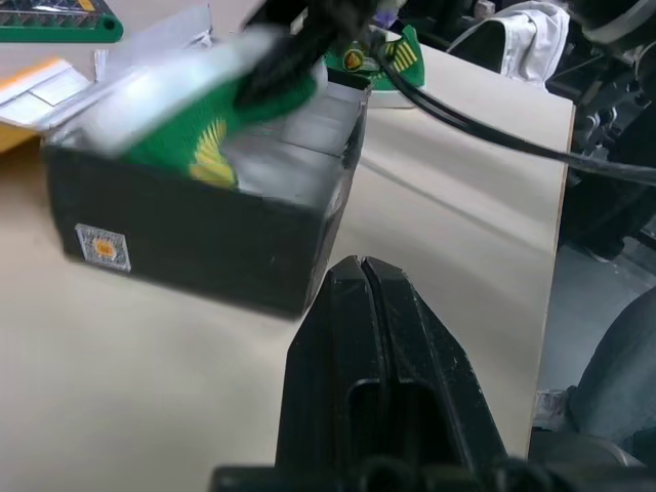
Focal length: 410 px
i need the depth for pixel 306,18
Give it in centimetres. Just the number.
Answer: 22.0
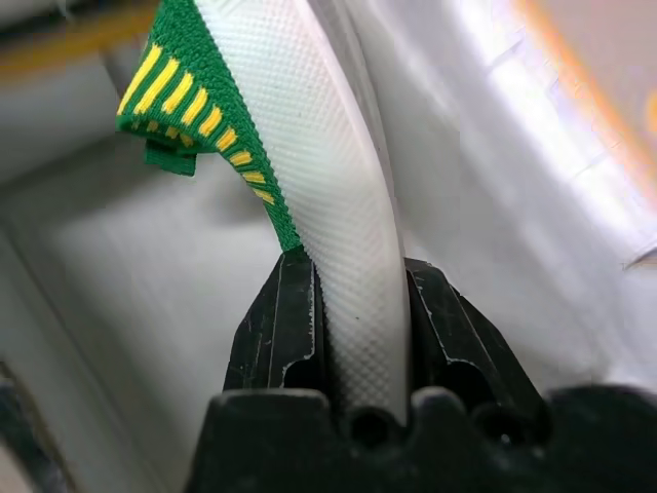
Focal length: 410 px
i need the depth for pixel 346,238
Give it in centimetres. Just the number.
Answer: 6.9
